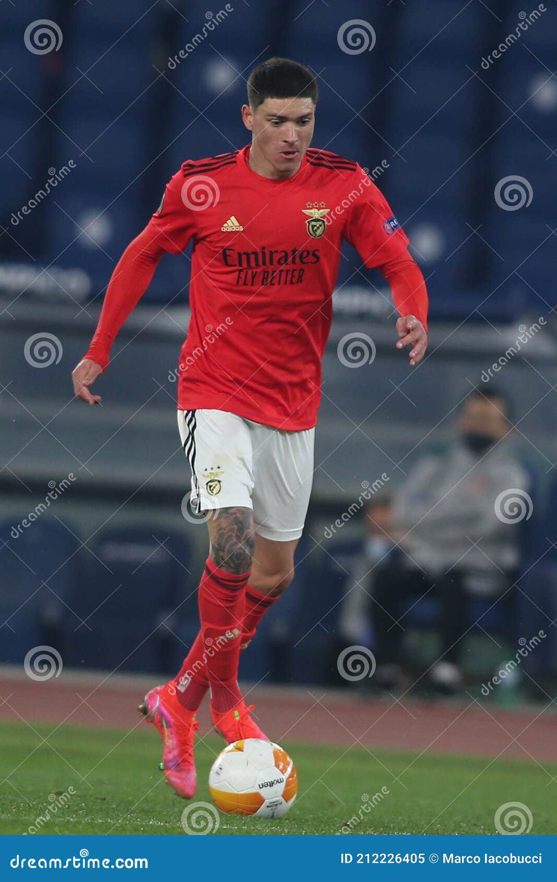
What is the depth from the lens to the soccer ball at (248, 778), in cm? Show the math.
Opposite edges: (208, 779), (298, 779)
Actual size parallel to the image plane ≈ 30.7 cm
Size in the image = 298 - 208 = 90 px
Focal length ≈ 2570 px
Depth = focal length * actual size / size in the image = 2570 * 30.7 / 90 = 876.7 cm
